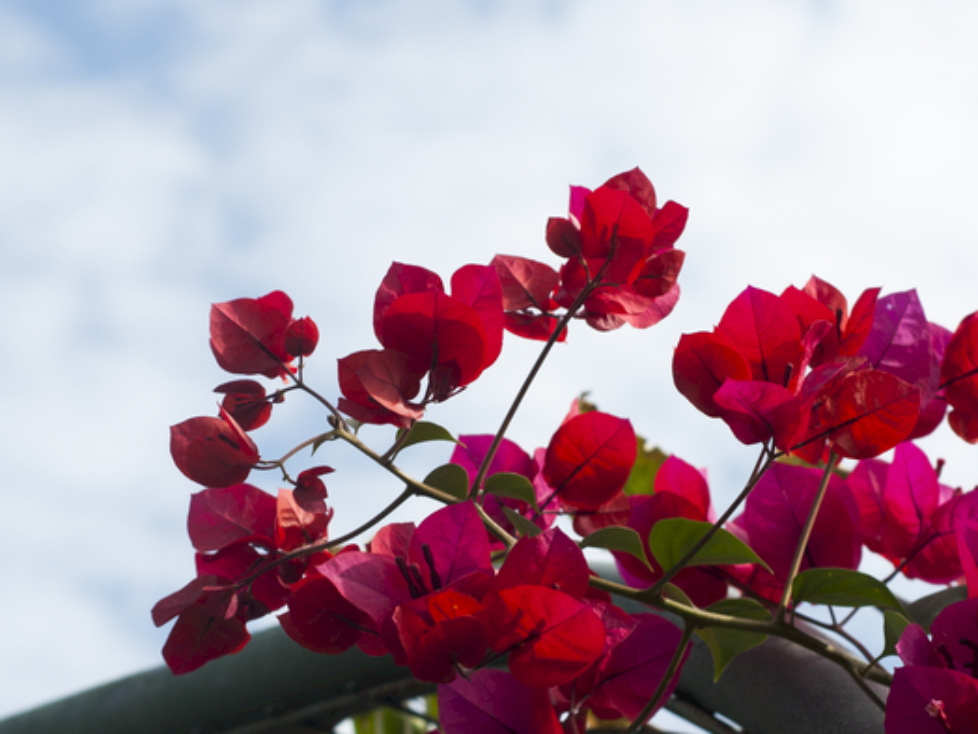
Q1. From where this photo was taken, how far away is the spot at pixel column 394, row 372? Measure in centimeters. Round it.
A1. 76 cm

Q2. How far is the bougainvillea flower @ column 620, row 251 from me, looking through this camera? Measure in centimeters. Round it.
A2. 81 cm

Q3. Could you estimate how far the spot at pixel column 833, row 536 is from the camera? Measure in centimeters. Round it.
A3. 80 cm

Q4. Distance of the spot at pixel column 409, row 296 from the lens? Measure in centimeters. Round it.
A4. 76 cm

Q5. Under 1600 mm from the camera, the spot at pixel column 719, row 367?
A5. yes

